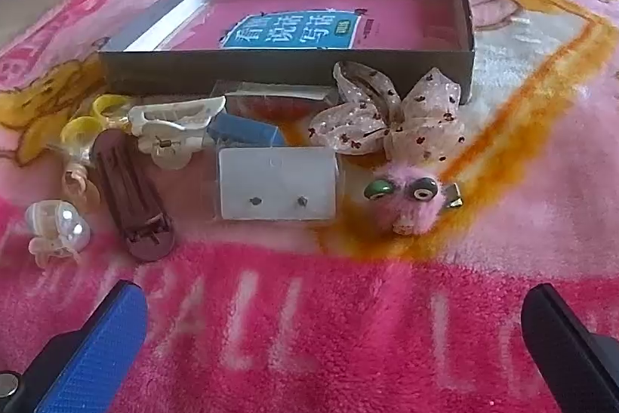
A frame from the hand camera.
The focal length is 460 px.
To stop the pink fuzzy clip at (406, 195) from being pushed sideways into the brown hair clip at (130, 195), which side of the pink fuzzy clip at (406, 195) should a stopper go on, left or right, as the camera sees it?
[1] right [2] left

2

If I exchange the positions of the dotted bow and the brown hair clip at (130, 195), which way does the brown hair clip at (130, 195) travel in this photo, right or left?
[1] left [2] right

2

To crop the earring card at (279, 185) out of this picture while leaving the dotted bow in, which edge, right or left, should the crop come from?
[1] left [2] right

1

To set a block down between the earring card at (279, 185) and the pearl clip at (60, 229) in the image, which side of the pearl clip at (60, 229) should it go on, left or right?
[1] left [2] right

2

